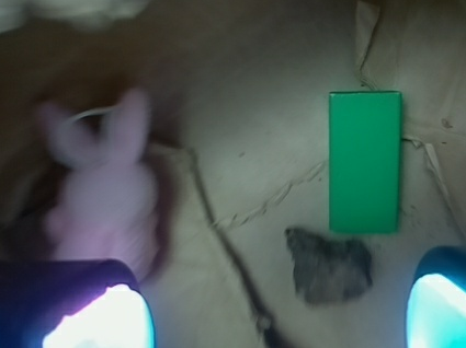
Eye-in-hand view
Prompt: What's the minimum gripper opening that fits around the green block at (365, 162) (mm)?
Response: 30 mm

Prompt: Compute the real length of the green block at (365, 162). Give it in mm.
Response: 61 mm

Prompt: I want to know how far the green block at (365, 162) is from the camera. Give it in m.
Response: 0.152 m

